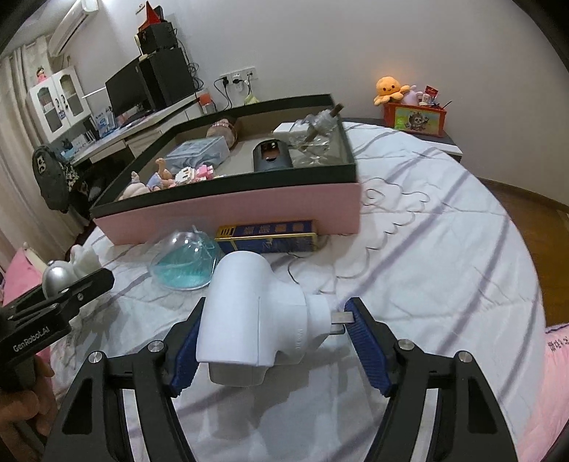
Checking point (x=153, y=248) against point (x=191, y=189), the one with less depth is point (x=191, y=189).
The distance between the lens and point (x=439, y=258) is 13.6 cm.
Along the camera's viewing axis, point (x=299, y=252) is 16.8 cm out.
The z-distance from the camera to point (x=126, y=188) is 22.9 cm.
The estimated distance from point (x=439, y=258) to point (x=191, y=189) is 19.0 cm.
